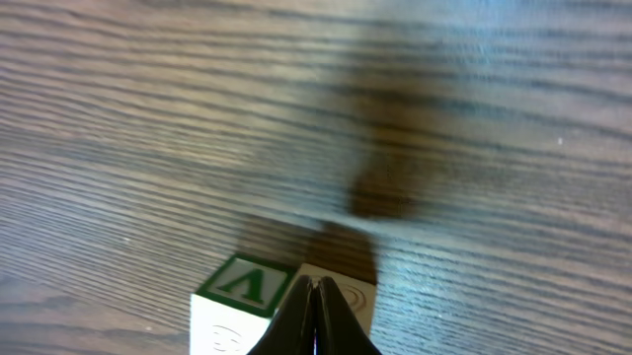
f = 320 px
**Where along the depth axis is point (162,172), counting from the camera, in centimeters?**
13.7 centimeters

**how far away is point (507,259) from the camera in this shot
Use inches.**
4.2 inches

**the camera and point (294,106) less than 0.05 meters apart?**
No

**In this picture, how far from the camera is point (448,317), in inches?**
4.7 inches

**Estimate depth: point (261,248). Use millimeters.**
133 millimeters

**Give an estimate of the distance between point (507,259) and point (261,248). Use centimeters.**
9.1 centimeters

